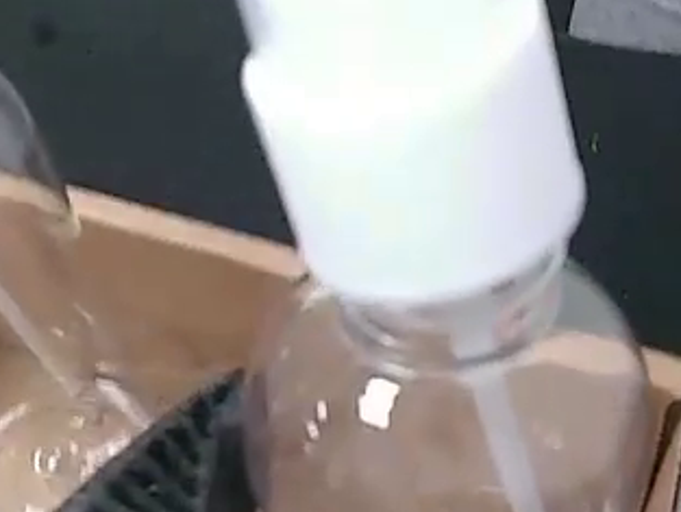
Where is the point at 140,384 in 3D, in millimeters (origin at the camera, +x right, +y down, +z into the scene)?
(-40, 26, 202)

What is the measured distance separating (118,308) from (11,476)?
0.039 meters

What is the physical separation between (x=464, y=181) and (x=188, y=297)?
115 mm

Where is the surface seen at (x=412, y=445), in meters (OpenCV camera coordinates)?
(0.007, 0.018, 0.092)

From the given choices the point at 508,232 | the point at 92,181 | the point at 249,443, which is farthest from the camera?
the point at 92,181

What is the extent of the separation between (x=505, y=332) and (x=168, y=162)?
0.188m

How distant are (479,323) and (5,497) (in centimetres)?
13.7

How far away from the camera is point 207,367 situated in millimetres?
196

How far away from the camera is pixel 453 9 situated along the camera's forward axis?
6.7 cm

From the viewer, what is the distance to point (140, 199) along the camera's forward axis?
0.252m

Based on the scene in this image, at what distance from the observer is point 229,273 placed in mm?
171

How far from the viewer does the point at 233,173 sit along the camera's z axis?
0.844 ft

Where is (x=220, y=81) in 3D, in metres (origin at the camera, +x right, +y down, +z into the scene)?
(-0.034, -0.049, 0.282)

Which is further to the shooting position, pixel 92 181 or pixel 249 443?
pixel 92 181

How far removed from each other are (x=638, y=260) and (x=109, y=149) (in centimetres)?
14.0

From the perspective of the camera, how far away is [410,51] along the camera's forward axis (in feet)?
0.222

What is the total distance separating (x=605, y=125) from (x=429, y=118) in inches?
7.92

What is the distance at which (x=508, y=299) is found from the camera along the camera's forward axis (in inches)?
3.24

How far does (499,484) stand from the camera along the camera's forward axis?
0.308 ft

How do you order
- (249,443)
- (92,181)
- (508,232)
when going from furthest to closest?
(92,181), (249,443), (508,232)

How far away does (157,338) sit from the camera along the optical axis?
19.4cm

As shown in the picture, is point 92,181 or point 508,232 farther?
point 92,181
